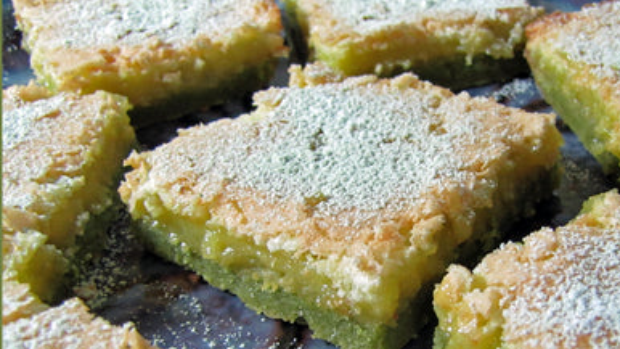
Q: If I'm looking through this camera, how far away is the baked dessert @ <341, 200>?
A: Maybe 17.3 centimeters.
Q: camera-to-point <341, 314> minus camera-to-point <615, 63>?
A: Approximately -3.5 centimeters.
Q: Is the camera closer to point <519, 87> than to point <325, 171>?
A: No.
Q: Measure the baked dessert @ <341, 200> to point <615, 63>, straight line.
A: Close to 6.2 centimeters.
